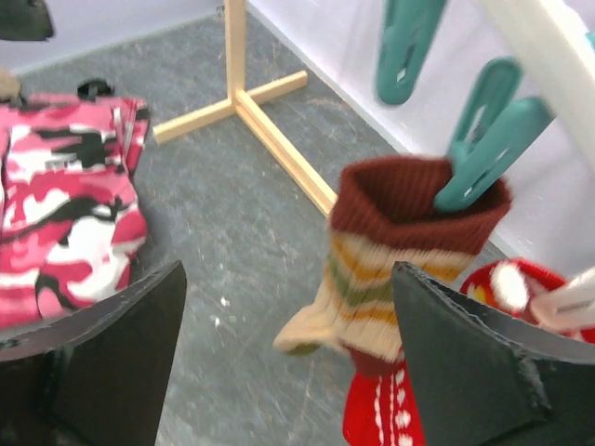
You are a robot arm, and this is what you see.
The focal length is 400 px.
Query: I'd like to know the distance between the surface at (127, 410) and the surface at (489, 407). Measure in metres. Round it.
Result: 0.08 m.
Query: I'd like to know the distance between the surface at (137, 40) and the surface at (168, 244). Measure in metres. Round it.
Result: 0.42 m.
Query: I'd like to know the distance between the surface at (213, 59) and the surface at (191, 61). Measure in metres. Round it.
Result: 0.04 m.
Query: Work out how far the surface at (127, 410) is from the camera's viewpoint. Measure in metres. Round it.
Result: 0.10 m.
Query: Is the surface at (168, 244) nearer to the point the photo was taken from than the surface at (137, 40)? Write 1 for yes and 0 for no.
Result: 1
